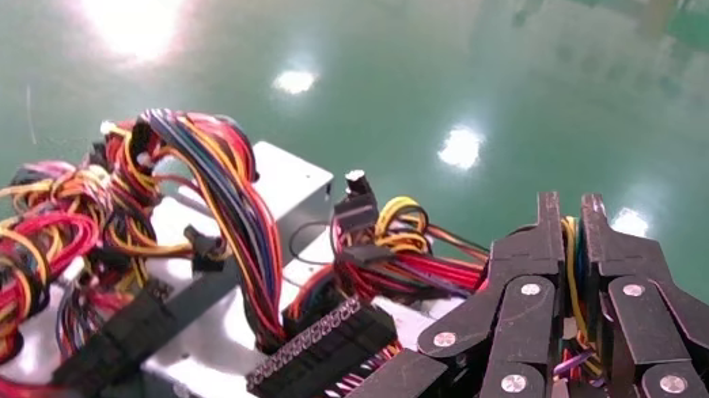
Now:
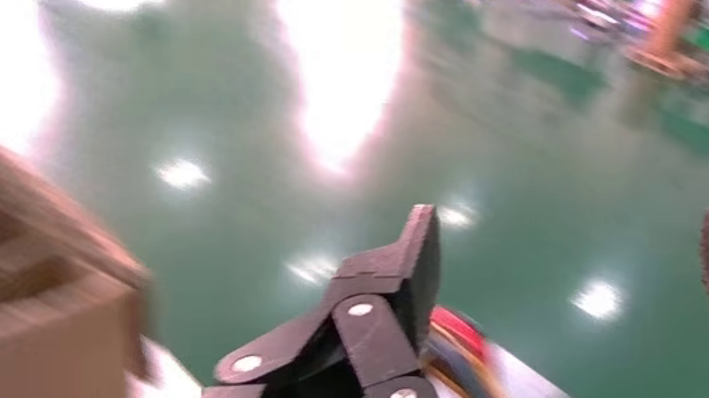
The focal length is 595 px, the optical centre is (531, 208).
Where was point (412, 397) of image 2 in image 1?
on the gripper
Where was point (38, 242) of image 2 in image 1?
out of view
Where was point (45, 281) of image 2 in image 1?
out of view
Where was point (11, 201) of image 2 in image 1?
out of view
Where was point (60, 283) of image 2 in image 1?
out of view
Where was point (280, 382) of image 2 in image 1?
on the gripper
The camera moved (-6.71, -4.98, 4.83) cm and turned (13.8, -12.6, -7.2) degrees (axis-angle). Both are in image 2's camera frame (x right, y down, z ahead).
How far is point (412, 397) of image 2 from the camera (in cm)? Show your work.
Match in image 1: it moves with the camera, so can't triangulate
Depth: about 9.0 cm
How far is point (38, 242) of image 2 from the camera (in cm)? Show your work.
Match in image 1: out of view, so can't triangulate
Depth: about 45.1 cm
